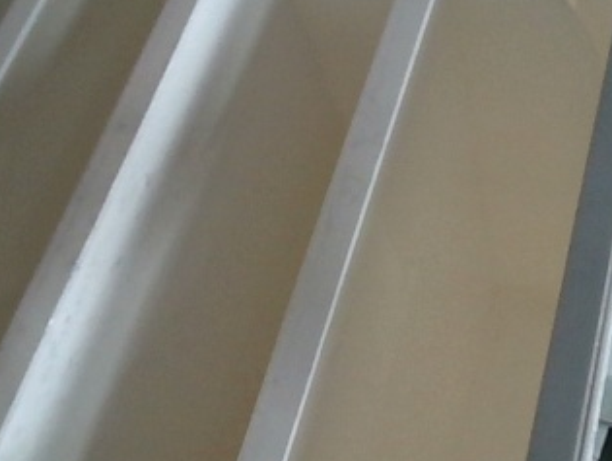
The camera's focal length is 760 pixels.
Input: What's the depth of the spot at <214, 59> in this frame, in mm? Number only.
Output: 244
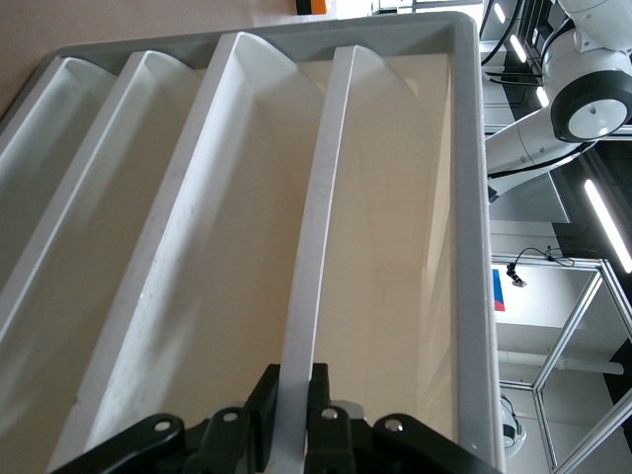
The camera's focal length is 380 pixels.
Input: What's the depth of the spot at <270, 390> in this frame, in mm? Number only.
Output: 137
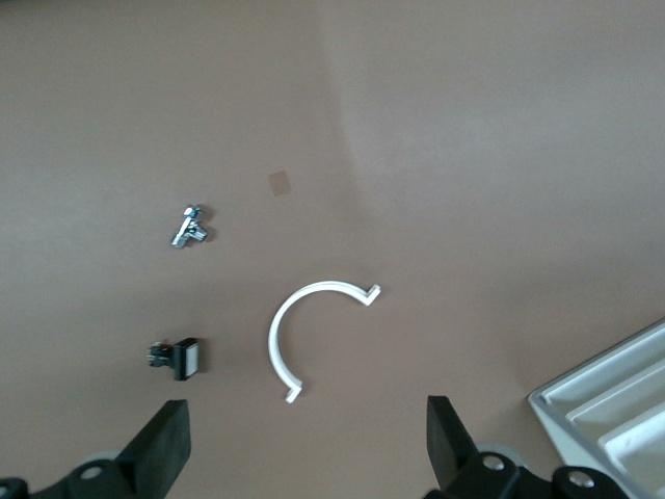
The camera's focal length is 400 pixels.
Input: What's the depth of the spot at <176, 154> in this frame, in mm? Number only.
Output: 528
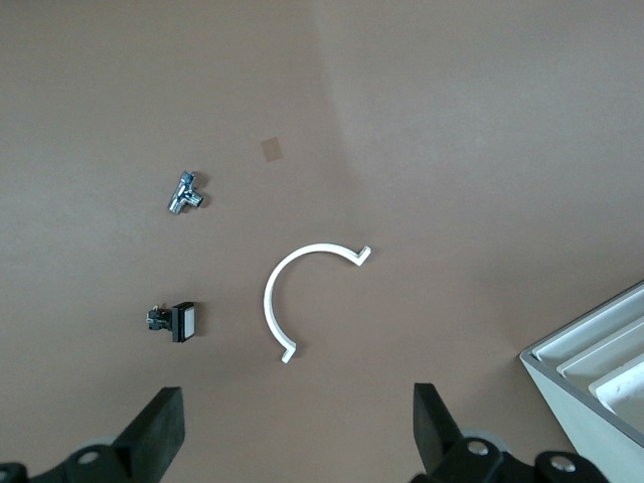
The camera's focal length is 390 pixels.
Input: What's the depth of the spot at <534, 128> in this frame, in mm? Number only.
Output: 538
